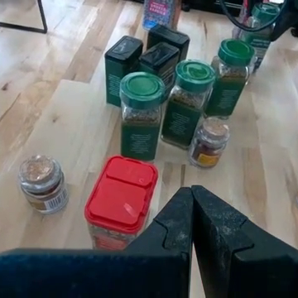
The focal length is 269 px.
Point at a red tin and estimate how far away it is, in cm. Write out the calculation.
Position in the image: (122, 198)
Edges: (89, 196), (148, 212)
Span in pixels = √((148 - 89)² + (212 - 196)²) = 61 px
True span ≈ 4.8 cm
Depth = focal length · true span / span in pixels = 269 · 4.8 / 61 = 21.2 cm
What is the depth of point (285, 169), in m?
0.363
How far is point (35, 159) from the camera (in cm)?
25.5
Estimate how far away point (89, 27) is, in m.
0.524
